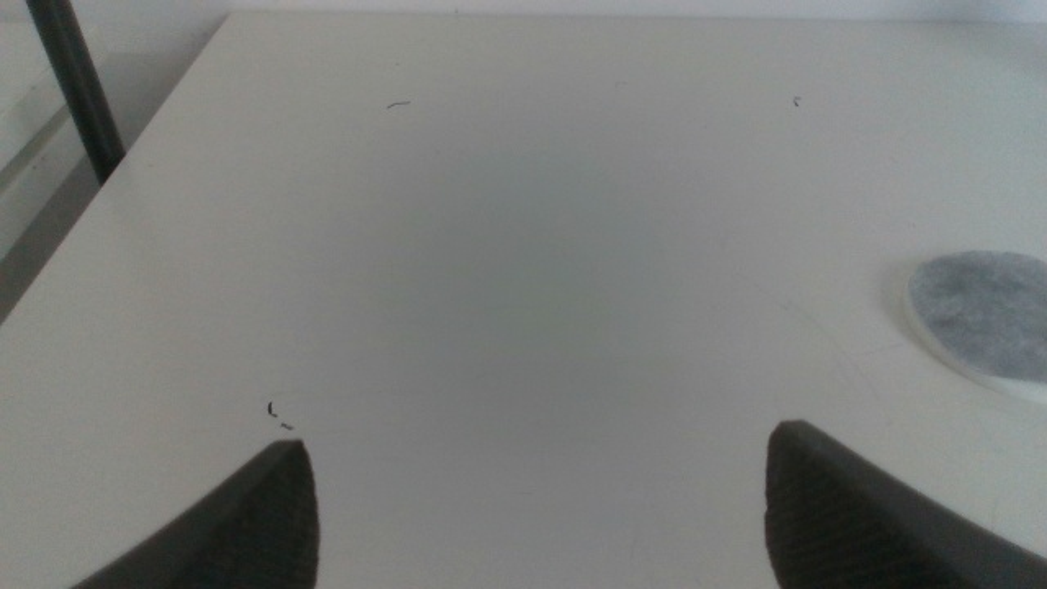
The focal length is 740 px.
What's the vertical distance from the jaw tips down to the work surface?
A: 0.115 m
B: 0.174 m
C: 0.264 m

A

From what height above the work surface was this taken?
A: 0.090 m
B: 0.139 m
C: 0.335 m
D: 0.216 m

D

